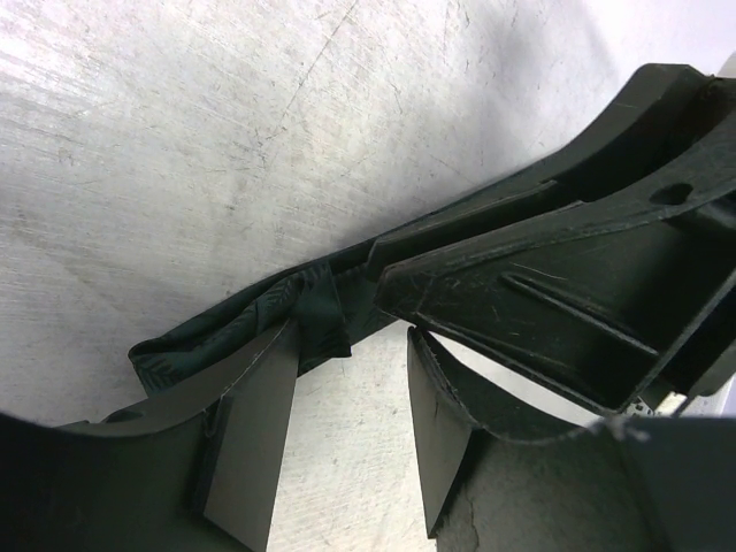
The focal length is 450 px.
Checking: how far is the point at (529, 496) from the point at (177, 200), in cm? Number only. 11
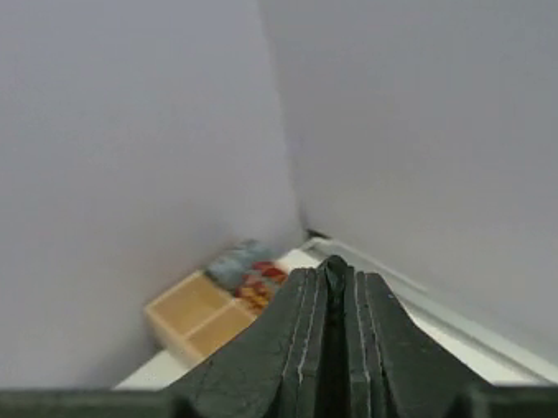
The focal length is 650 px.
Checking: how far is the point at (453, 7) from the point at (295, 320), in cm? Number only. 52
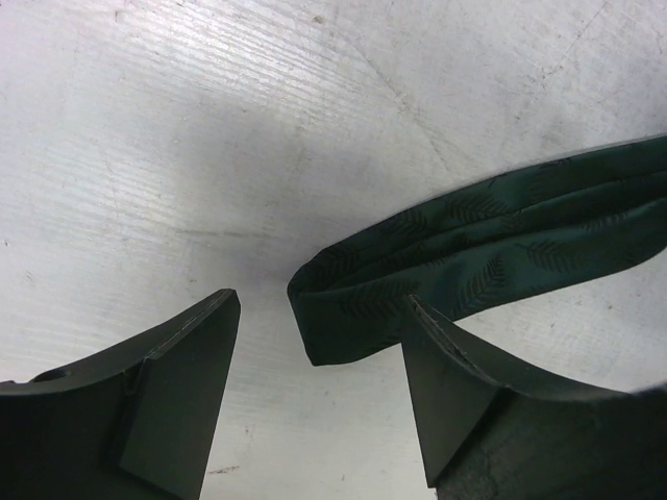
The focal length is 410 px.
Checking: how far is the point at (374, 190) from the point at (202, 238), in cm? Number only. 8
